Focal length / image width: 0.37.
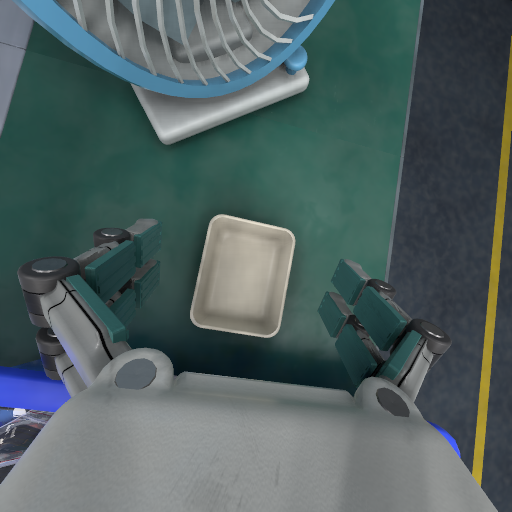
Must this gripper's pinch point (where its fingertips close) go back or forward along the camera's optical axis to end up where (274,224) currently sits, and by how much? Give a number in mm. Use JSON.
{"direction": "forward", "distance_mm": 74}

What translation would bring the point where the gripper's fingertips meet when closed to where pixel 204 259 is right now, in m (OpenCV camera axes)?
(-0.040, -0.008, 0.032)

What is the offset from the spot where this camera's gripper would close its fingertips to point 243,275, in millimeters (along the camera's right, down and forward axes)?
(-8, 9, 63)

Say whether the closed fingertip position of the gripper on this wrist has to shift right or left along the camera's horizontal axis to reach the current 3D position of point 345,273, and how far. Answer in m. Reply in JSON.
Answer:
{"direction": "right", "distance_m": 0.063}

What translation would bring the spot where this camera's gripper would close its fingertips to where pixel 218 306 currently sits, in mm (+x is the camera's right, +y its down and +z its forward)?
(-32, 39, 58)

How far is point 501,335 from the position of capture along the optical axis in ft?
3.78

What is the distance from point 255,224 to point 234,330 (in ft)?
0.31

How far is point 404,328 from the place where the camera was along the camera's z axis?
9.8 centimetres

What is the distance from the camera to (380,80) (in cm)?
25.1

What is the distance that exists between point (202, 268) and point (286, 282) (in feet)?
0.25

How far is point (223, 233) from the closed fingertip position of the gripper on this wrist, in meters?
0.07

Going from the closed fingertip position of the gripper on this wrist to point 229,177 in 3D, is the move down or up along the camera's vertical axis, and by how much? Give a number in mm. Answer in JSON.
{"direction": "up", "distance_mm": 92}

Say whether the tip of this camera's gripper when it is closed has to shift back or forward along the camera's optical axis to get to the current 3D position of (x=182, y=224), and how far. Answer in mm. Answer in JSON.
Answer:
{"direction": "forward", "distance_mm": 60}

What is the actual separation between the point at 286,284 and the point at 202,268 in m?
0.08

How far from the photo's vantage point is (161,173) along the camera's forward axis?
0.682 feet

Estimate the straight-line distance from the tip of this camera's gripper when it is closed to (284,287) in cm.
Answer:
5.5

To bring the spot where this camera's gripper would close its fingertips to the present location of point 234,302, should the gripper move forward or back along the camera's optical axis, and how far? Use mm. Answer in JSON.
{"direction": "forward", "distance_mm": 60}

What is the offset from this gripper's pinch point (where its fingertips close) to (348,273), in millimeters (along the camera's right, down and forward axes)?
(64, 0, -15)

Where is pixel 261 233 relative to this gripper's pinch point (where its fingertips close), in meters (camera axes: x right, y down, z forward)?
(0.010, -0.033, 0.058)

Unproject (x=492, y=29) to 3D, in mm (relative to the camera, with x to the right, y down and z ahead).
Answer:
(1427, -1366, 1261)
